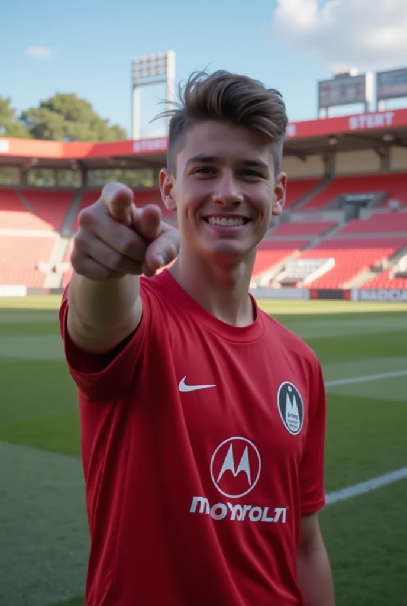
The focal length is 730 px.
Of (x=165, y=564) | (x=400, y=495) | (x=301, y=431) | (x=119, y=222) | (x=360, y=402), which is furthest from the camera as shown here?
(x=360, y=402)

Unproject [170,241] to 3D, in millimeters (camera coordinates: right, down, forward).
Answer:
(-59, -109, 1307)

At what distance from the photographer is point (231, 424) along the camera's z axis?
6.15 ft

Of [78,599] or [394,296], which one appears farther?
[394,296]

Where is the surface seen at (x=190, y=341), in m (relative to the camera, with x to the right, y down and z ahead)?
(-0.03, 0.10, 1.91)

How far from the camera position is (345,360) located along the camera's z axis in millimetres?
12062

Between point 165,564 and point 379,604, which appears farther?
point 379,604

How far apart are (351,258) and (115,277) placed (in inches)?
1480

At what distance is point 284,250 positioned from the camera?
137 feet

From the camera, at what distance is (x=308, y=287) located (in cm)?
3744

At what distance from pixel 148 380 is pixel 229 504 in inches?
15.5

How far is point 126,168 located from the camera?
51.9 metres

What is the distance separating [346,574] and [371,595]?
0.75 feet

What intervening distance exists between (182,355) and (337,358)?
10657 mm

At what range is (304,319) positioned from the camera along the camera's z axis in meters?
20.3

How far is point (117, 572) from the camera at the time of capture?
5.75 feet

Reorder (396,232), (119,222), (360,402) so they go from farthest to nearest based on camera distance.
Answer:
(396,232) → (360,402) → (119,222)

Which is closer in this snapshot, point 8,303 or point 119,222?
point 119,222

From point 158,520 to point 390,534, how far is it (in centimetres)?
283

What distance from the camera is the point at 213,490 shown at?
1852mm

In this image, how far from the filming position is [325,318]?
21.4 meters

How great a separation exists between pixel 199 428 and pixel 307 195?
4529 centimetres

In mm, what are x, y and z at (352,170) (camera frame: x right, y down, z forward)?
(9129, -8149, 45062)
